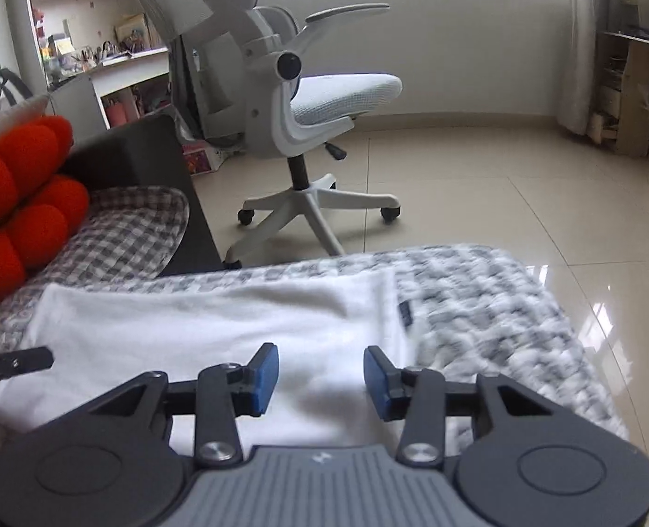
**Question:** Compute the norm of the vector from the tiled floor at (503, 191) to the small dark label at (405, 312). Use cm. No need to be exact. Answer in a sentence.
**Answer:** I get 119 cm.

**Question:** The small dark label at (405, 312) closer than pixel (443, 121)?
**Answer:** yes

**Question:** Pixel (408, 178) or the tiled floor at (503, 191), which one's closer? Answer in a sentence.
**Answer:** The tiled floor at (503, 191) sits closer.

